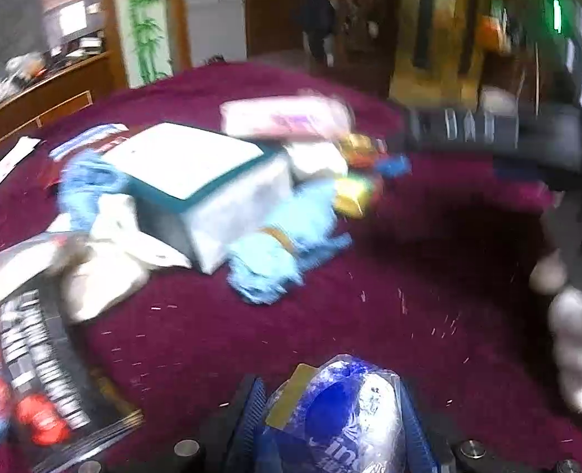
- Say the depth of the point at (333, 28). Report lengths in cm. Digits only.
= 279.6
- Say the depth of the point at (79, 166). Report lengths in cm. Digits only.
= 19.0
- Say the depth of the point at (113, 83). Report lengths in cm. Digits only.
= 101.5
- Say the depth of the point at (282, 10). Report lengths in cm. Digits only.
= 405.3
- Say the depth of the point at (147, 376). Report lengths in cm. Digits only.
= 15.3
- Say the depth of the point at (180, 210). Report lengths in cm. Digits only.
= 17.6
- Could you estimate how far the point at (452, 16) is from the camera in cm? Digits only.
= 152.9
